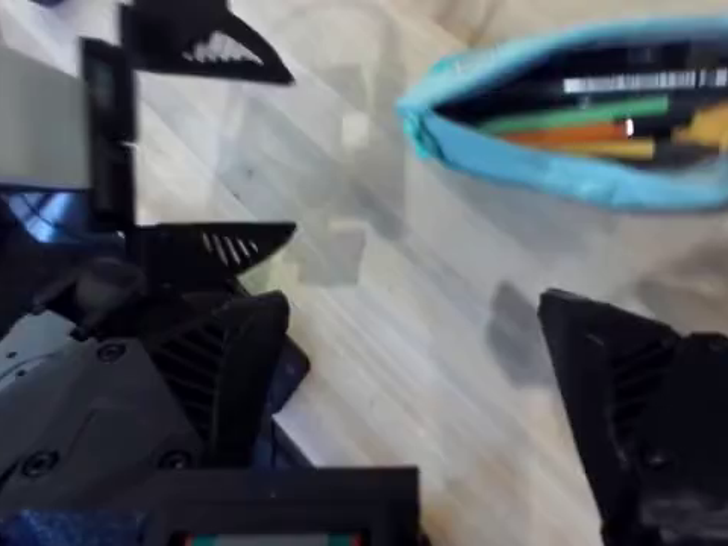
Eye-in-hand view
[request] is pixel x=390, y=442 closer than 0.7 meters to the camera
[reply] Yep
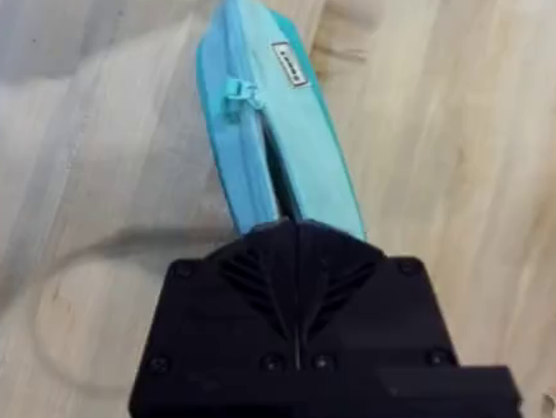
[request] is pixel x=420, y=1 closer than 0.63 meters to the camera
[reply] Yep
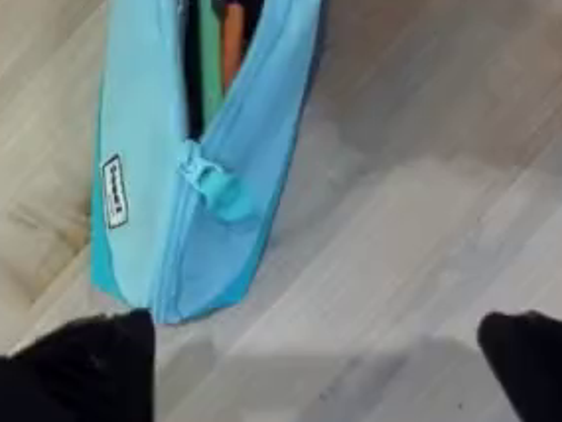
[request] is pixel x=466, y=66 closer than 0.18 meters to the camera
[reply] Nope
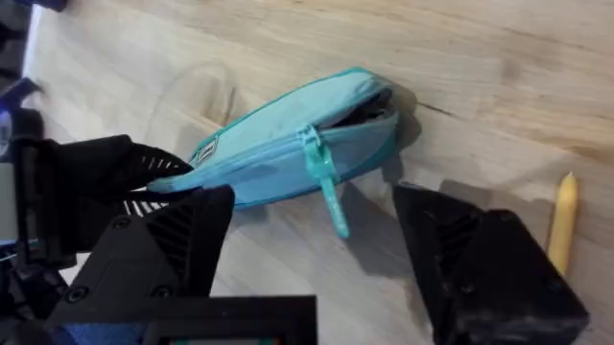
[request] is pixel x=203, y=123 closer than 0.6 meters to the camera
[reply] Yep
